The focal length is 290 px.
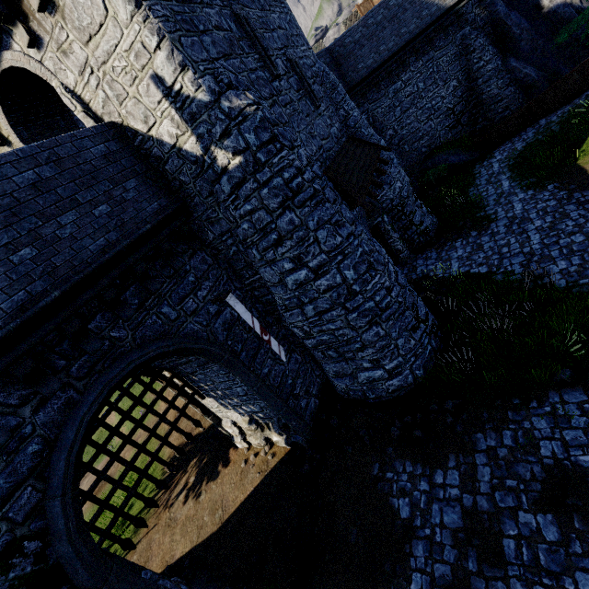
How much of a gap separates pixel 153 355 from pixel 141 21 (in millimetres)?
7109

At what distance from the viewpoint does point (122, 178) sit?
740 cm

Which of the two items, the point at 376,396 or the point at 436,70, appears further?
the point at 436,70

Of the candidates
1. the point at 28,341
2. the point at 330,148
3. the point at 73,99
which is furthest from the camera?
the point at 330,148

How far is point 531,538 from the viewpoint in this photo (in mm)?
5512

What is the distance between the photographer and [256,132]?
22.9ft

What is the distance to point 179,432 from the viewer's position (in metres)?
9.96

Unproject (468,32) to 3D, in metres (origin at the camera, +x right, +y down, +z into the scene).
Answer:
(10.93, -16.41, 18.45)

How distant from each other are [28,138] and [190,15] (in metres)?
6.57

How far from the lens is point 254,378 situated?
357 inches

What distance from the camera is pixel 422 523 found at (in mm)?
6695

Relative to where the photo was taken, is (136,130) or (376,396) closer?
(136,130)

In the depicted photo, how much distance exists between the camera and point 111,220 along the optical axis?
688 centimetres

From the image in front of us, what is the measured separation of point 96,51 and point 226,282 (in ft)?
20.9

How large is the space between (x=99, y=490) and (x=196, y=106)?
957 inches

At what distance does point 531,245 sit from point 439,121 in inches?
558

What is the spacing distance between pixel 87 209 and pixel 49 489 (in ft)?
17.9

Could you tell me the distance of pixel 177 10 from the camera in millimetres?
6508

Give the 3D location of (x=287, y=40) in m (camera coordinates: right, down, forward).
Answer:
(-0.26, -9.61, 11.12)

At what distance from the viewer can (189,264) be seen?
8.73 meters

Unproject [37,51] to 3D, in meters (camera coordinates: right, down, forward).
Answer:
(-6.21, -5.88, 7.11)

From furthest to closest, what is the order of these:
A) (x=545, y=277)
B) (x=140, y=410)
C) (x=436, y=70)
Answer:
(x=140, y=410)
(x=436, y=70)
(x=545, y=277)

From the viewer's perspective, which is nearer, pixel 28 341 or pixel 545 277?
pixel 28 341
